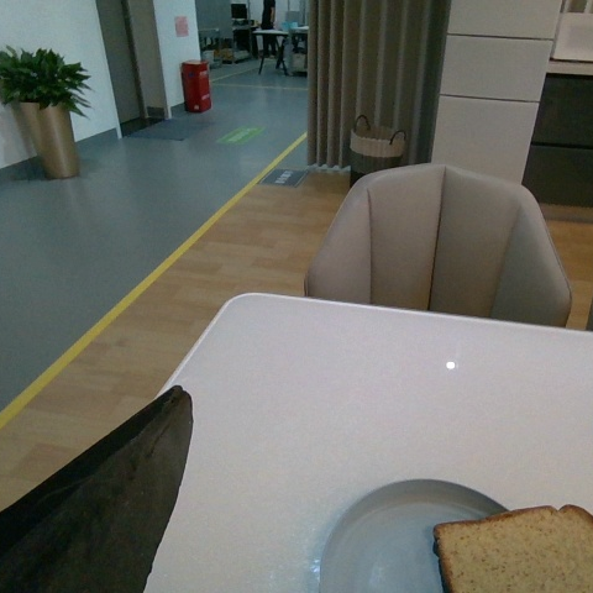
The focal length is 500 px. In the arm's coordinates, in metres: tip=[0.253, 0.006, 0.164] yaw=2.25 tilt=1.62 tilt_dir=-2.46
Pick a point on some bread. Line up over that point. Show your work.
Bread: pixel (533, 557)
Going straight down, the gripper lands: below the picture
Offset right in the picture ≈ 0.151 m
Offset up in the picture ≈ 0.175 m
Picture right, in the arm's axes = (cos(yaw), sin(yaw)) = (cos(2.25), sin(2.25)) = (-0.628, 0.778)
Picture up, in the arm's axes = (-sin(yaw), cos(yaw)) = (-0.778, -0.628)
Move = offset right * picture right + offset up * picture up = 0.151 * (-0.628, 0.778) + 0.175 * (-0.778, -0.628) = (-0.231, 0.008) m
New position = tip + move = (0.253, 0.006) + (-0.231, 0.008) = (0.022, 0.014) m
Distance to move = sqrt((-0.231)^2 + 0.008^2) = 0.231 m
Lined up to begin with (within 0.02 m)? 0.231 >= 0.02, so no
